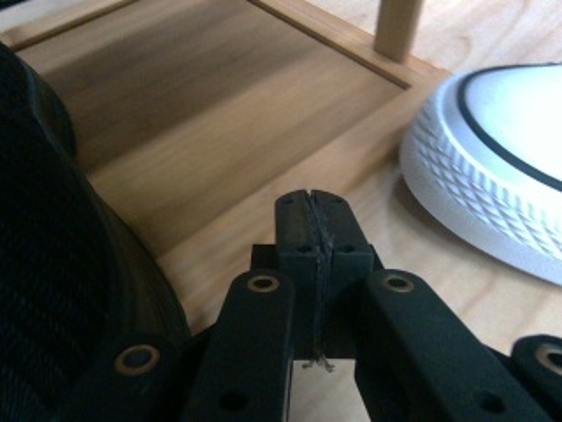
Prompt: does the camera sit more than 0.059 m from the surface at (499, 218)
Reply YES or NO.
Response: YES

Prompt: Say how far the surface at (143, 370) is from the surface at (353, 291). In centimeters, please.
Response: approximately 4.3 cm

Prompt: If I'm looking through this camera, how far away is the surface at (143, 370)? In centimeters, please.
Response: approximately 5.3 cm

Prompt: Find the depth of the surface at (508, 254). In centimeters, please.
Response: approximately 12.6 cm

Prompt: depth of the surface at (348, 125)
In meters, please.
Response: approximately 0.179 m

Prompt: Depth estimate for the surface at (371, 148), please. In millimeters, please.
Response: approximately 165 mm

